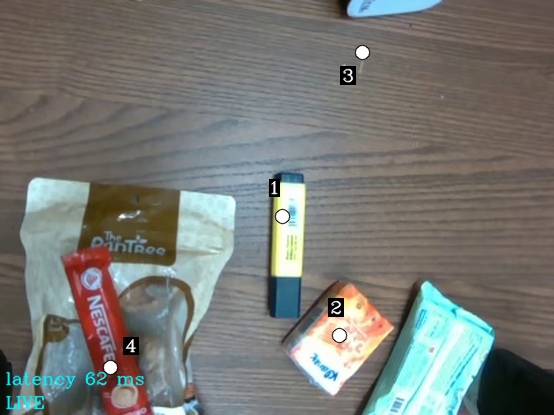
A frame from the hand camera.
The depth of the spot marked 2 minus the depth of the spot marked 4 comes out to 0.056 m.
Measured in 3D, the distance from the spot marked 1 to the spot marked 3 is 0.161 m.
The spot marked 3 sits 0.388 m from the camera.
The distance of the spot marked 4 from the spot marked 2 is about 0.173 m.
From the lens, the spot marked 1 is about 0.351 m away.
